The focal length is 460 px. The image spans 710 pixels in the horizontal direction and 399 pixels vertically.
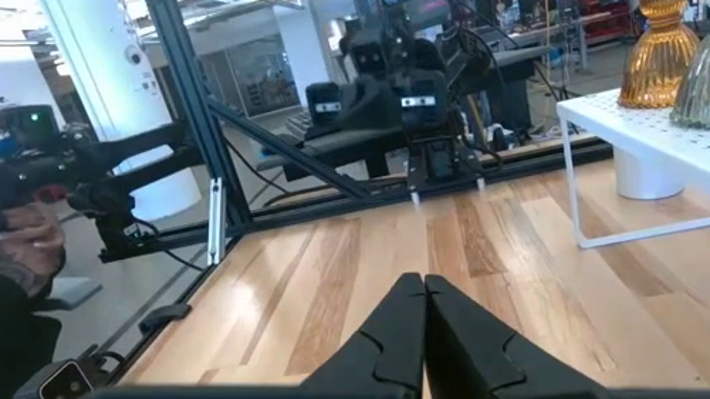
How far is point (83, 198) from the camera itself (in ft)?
2.668

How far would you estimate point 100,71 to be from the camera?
3738mm

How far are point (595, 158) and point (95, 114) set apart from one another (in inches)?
156.76

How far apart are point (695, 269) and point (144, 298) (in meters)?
0.657

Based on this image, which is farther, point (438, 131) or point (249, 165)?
point (249, 165)

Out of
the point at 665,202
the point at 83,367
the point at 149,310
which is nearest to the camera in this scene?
the point at 83,367

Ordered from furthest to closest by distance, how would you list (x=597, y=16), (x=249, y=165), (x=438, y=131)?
(x=597, y=16), (x=249, y=165), (x=438, y=131)

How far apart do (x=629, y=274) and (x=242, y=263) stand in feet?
1.644

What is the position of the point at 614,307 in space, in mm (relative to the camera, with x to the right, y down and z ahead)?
(213, 89, 364)

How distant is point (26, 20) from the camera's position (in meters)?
3.922

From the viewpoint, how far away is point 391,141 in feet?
3.560

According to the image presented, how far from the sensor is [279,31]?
440.6 centimetres

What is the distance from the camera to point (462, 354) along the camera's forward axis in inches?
2.72

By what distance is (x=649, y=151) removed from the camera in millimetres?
261

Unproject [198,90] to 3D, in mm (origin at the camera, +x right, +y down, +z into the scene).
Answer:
(-245, -171, 745)

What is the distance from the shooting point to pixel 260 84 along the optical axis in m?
4.492

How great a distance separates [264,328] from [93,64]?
3.948m

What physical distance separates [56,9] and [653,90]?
14.044 feet

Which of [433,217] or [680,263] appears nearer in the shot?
[680,263]

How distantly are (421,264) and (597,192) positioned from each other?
26.1cm

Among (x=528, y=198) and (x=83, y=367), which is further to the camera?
(x=528, y=198)

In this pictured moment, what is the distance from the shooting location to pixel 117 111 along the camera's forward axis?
3832 millimetres

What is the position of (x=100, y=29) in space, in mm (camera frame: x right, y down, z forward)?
(-1951, -1306, 3685)
